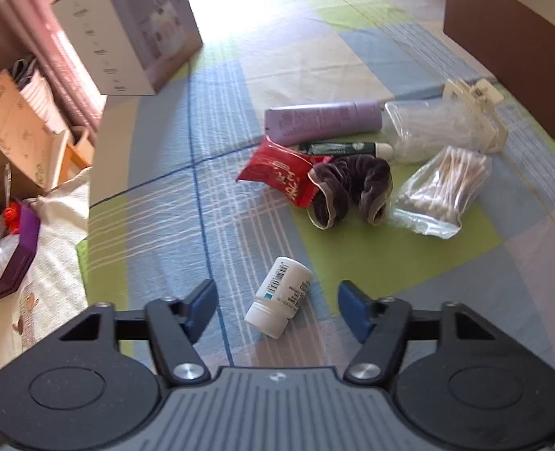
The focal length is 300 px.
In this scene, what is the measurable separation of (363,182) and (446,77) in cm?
22.3

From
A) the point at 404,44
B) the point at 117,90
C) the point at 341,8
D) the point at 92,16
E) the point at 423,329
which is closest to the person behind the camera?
the point at 423,329

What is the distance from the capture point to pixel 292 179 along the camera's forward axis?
22.5cm

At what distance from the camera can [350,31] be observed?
36.4cm

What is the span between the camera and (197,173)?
0.896ft

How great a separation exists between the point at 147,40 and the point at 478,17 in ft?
1.41

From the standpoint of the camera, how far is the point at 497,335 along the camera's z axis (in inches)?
2.62

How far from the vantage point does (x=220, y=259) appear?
0.23 metres

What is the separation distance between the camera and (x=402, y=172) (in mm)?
237

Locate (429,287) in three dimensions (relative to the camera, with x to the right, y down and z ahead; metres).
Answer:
(0.105, 0.044, 0.187)

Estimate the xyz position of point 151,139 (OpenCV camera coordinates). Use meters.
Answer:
(-0.142, -0.096, 0.310)

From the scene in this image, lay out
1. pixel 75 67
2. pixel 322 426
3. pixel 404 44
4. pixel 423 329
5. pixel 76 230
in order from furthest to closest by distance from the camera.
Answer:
pixel 75 67 > pixel 76 230 > pixel 404 44 > pixel 423 329 > pixel 322 426

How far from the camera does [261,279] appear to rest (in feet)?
0.70

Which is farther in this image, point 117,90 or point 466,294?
point 117,90

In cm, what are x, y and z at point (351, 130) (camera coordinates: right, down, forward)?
(6.7, -8.6, 25.9)

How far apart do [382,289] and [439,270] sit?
4.6cm

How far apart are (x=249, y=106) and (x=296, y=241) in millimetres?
171

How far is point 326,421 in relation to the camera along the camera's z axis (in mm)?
48

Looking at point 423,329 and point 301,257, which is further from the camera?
point 301,257

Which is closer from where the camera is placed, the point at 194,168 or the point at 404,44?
the point at 194,168

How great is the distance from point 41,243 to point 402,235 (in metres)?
0.85

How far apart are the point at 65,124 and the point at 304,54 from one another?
139.4 cm

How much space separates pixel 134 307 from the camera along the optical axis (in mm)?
217
